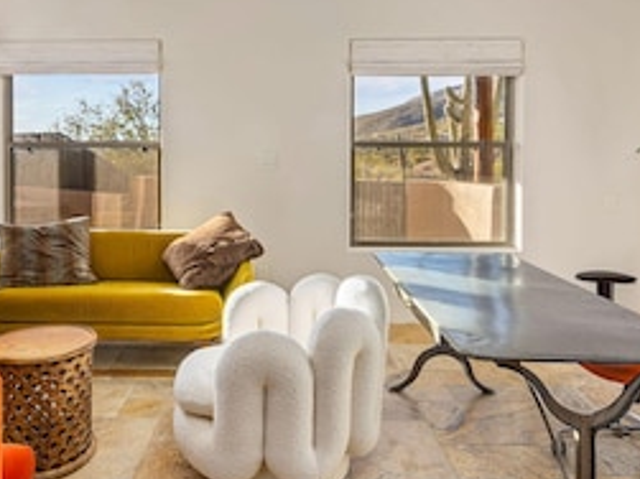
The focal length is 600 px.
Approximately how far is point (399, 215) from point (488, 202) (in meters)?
0.65

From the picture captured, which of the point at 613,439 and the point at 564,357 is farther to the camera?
the point at 613,439

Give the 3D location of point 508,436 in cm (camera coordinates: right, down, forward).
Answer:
(78, 81, 282)

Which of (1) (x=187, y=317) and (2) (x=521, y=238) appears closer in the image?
(1) (x=187, y=317)

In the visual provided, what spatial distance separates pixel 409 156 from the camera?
14.3 feet

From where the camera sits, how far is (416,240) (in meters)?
4.44

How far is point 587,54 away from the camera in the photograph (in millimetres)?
4214

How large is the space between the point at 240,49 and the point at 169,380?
222cm

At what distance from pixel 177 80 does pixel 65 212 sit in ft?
4.26

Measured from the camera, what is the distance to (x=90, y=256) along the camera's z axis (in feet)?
12.4

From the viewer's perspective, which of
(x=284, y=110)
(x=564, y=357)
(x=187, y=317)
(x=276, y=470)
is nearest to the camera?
(x=564, y=357)

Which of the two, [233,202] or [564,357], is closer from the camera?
[564,357]

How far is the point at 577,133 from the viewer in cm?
430

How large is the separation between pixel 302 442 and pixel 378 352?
40 cm

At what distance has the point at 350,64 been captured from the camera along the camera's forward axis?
13.3 feet

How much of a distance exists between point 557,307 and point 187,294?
6.52 feet

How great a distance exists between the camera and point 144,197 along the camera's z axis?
4.18 m

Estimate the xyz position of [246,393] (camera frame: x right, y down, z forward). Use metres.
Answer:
(-0.26, 0.48, 1.99)

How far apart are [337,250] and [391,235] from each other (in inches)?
16.5

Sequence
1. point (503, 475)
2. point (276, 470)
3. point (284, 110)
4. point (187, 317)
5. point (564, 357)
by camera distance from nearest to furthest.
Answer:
1. point (564, 357)
2. point (276, 470)
3. point (503, 475)
4. point (187, 317)
5. point (284, 110)

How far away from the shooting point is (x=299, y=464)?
2.06 meters

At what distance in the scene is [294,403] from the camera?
2005 mm

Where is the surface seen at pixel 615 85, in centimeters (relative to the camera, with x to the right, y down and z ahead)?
(200, -111, 426)
